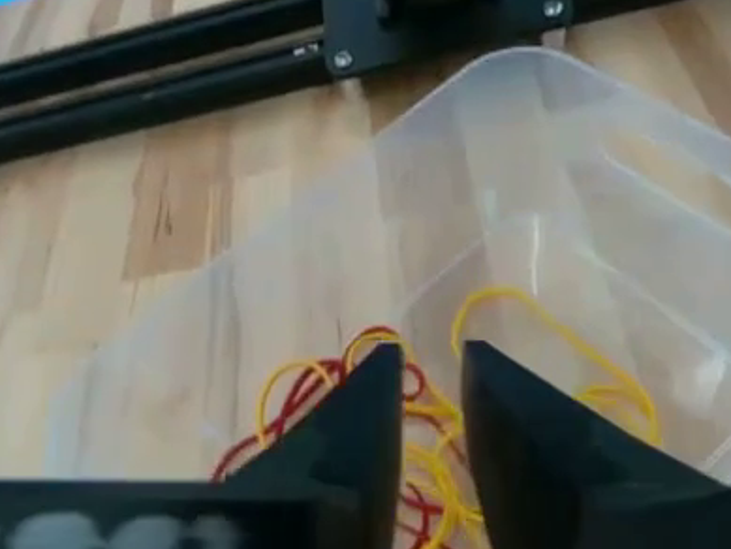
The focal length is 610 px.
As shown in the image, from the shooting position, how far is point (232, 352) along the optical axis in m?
0.26

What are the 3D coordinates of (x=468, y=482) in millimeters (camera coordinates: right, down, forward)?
(35, 70, 205)

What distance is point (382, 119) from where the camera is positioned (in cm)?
31.5

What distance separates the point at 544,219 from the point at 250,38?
22.1cm

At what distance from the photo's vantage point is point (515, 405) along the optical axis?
0.259 ft

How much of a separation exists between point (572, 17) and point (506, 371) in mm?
278

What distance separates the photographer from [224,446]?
0.24 m

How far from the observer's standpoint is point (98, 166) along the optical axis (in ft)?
1.16

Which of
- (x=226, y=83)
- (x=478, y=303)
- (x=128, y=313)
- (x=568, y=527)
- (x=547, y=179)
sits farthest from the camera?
(x=226, y=83)

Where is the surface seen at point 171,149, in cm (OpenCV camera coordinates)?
(-11.0, -7.1, 34.6)

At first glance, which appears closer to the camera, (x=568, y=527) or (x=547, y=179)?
(x=568, y=527)

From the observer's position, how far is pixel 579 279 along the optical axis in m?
0.24

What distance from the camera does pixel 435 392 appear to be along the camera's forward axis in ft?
0.74

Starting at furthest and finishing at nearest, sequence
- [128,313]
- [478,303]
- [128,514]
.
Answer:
1. [128,313]
2. [478,303]
3. [128,514]

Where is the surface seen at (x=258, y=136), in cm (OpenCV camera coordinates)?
(-5.8, -7.6, 33.3)

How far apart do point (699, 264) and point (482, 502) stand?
180mm

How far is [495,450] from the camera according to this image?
3.31 inches

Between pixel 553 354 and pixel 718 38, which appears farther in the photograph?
pixel 718 38

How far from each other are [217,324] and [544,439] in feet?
0.73

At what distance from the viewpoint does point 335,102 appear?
0.33 metres

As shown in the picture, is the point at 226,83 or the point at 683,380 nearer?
the point at 683,380

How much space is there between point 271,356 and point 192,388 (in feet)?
0.12

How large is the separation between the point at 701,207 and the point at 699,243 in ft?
0.06
